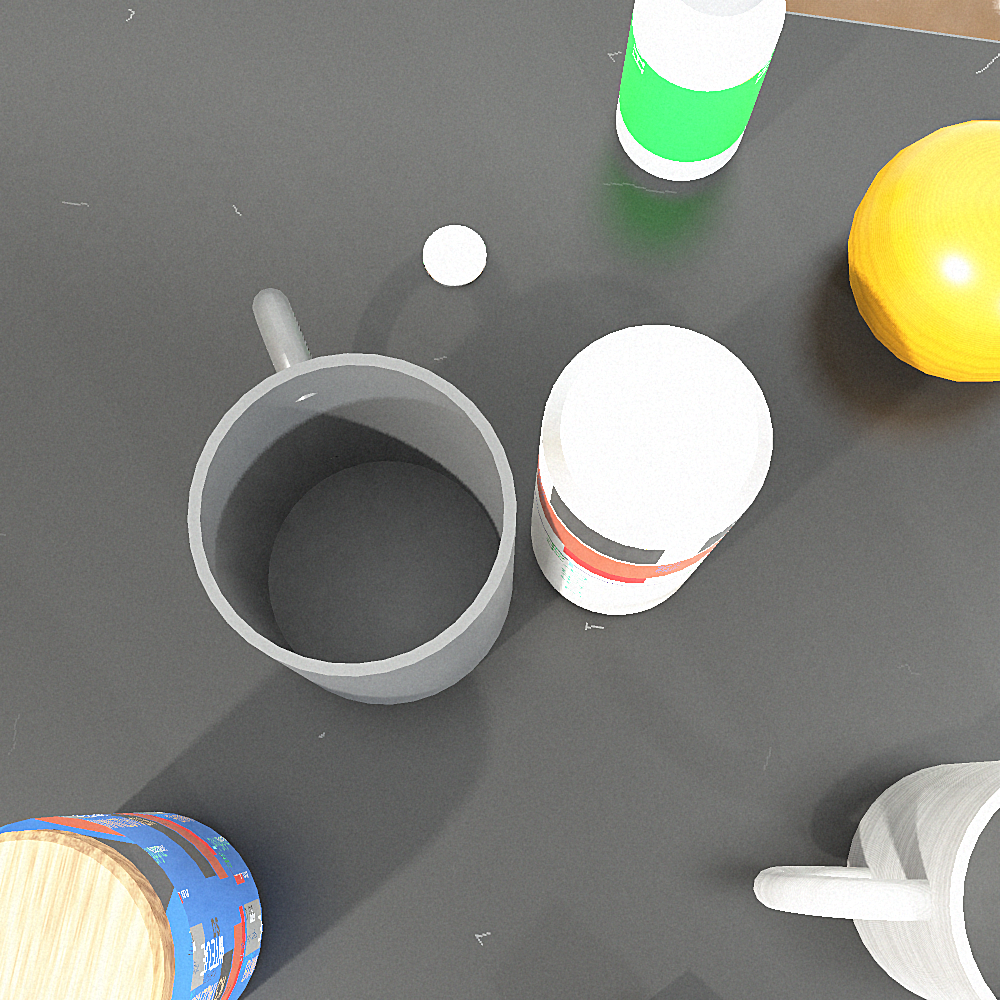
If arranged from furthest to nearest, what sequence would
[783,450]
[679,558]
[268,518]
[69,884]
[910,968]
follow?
[783,450] → [268,518] → [910,968] → [679,558] → [69,884]

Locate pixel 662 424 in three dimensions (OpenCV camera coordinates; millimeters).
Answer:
(37, -17, 339)

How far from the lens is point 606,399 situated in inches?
13.40

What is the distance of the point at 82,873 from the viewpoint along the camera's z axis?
1.072 ft

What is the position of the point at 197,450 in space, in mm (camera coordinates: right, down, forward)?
(-96, -16, 476)

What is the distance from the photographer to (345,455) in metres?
0.454

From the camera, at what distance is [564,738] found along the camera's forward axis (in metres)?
0.458

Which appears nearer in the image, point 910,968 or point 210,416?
point 910,968

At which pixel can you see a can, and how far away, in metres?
(644, 465), 0.337 metres

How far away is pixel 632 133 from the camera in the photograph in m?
0.478

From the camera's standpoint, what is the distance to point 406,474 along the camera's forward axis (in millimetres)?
470

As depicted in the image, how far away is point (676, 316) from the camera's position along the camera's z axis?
1.588 ft

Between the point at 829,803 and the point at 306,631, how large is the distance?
0.552 feet

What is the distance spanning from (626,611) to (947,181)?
15.5 cm

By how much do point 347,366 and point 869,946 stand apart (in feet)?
0.761

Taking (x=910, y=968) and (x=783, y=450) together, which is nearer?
(x=910, y=968)

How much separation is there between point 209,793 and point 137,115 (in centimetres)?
22.4

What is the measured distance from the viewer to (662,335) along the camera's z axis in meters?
0.344

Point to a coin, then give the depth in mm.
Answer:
(454, 256), 486 mm
